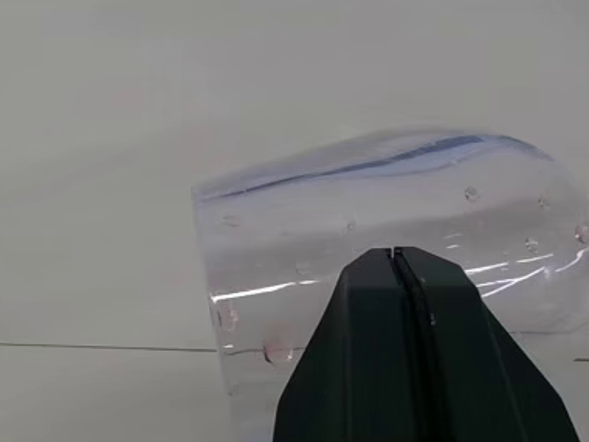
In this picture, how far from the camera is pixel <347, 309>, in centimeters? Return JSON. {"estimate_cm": 7.3}
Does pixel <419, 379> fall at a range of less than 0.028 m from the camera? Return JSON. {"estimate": false}
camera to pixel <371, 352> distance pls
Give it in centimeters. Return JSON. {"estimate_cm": 6.8}
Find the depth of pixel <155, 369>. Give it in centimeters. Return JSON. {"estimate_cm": 15.3}
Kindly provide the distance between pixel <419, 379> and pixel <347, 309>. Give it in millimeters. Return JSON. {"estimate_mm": 12}
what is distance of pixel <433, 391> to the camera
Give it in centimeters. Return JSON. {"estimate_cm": 6.4}
